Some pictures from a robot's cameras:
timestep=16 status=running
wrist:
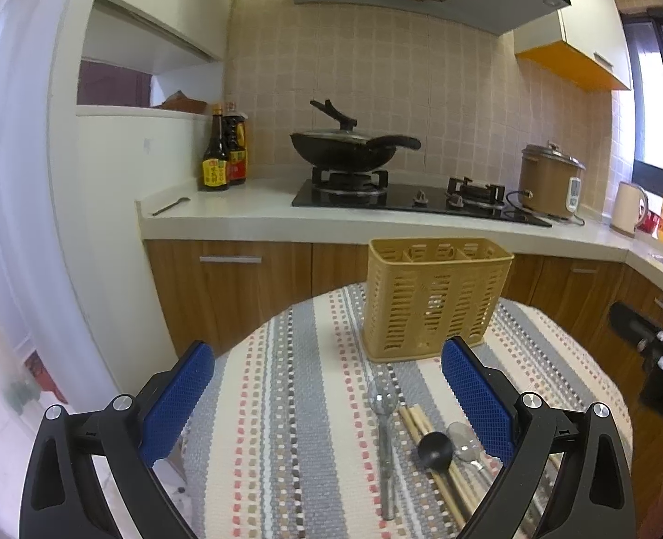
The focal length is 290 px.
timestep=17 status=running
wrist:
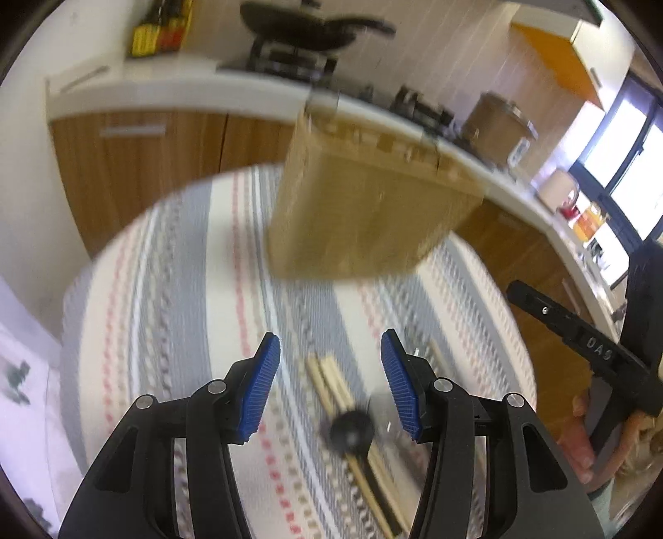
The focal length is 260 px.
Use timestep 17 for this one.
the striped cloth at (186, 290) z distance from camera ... 200 millimetres.
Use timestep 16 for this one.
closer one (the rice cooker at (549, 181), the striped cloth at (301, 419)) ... The striped cloth.
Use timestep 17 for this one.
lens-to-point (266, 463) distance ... 144 millimetres.
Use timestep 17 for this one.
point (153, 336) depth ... 165 millimetres.
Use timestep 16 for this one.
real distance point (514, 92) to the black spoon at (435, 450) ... 1362 millimetres.
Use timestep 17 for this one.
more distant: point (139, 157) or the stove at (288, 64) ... The stove at (288, 64).
